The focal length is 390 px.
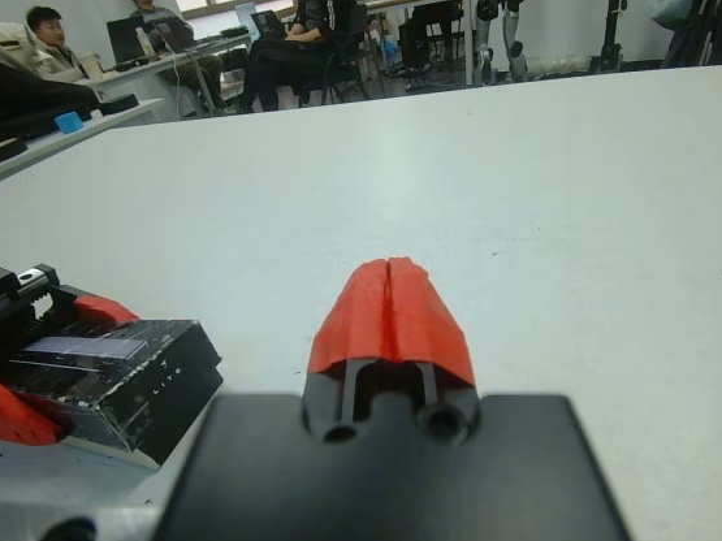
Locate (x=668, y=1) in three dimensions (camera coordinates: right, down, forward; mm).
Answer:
(1653, -1450, 2062)

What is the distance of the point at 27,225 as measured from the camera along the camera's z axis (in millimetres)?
476

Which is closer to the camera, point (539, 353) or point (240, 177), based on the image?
point (539, 353)

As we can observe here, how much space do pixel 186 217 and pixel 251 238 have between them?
107 millimetres

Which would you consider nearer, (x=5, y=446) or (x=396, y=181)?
(x=5, y=446)

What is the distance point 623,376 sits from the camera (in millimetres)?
147

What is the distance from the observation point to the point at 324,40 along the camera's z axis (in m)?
2.561

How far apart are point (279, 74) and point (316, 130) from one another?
2365 millimetres

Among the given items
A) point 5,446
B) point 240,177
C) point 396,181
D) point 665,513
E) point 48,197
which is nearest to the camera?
point 665,513

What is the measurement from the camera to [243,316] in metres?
0.239

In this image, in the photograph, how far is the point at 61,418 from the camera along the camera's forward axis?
0.507ft

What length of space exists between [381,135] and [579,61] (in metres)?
2.872

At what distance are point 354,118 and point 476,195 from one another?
1.101ft

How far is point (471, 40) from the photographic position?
2817 millimetres

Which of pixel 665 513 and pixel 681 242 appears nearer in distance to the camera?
pixel 665 513

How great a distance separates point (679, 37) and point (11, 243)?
286.4 cm

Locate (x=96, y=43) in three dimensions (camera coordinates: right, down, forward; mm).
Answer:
(-1904, -1634, 3035)

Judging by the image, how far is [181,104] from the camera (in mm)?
3110

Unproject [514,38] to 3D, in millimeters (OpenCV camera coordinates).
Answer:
(986, -1482, 2552)

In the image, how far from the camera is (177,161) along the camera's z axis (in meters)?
0.577

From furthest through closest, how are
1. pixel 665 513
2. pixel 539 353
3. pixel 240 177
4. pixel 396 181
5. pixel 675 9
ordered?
1. pixel 675 9
2. pixel 240 177
3. pixel 396 181
4. pixel 539 353
5. pixel 665 513

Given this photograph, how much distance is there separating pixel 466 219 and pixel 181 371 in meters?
0.205

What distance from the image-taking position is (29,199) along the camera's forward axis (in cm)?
57.7
